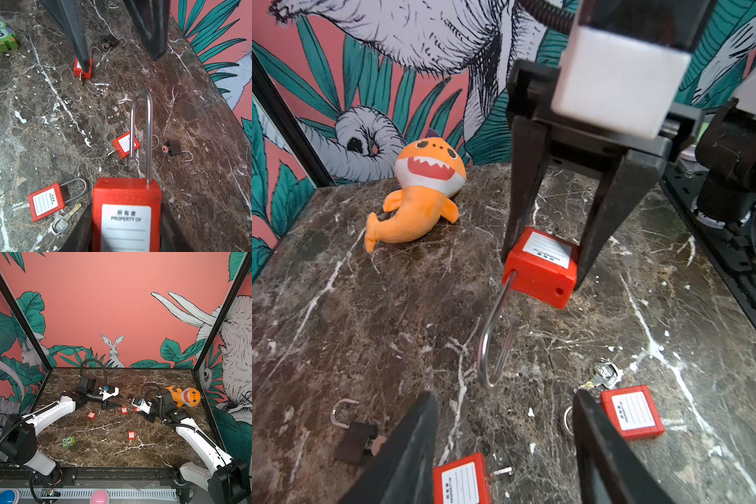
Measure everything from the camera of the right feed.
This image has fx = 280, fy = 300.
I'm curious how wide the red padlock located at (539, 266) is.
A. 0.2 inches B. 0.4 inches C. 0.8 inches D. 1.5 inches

D.

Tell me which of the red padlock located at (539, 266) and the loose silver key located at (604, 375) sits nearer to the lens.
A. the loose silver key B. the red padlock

B.

